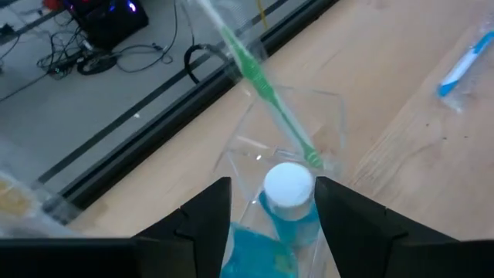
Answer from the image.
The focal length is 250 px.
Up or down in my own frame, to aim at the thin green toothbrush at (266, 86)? up
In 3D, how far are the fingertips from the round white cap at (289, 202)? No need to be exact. about 0.01 metres
